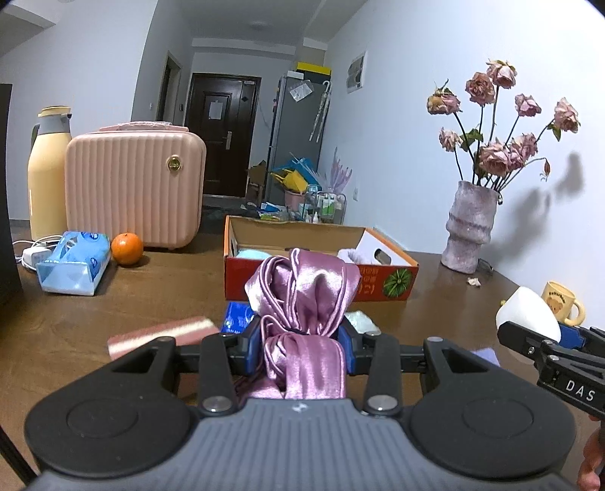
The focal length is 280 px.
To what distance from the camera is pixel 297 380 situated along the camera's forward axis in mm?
99

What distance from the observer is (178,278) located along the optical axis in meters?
0.445

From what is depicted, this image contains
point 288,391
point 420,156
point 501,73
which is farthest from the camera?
point 420,156

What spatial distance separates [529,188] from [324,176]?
90.10 inches

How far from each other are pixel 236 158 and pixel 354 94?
2.902m

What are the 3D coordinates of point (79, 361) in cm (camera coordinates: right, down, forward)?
(-24.5, 12.1, 22.5)

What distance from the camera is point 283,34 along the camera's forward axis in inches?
127.42

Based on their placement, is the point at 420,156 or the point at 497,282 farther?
the point at 420,156

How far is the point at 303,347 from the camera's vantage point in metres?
0.111

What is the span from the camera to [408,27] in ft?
4.075

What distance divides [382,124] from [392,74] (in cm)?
35.4

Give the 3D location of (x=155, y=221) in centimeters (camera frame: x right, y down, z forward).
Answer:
(-28.3, -5.9, 49.8)

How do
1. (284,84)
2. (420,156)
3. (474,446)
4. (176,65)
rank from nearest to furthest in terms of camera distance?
1. (474,446)
2. (420,156)
3. (284,84)
4. (176,65)

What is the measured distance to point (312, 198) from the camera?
88.03 inches

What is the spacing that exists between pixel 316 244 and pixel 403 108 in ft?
4.062

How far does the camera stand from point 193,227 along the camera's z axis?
535 millimetres

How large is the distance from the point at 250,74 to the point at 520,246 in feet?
15.412

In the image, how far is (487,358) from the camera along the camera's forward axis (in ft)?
0.935

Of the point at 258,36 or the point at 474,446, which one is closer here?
the point at 474,446

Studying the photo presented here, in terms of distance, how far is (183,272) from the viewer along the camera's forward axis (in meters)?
0.465

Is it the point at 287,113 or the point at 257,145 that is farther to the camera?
the point at 257,145

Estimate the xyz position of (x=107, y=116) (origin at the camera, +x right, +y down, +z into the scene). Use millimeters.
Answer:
(-1862, -1311, 2011)

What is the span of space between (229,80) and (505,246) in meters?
4.713
